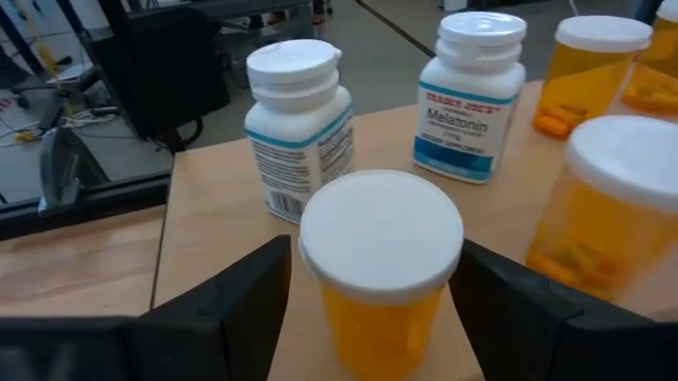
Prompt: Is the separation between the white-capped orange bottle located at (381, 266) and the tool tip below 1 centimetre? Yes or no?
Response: no

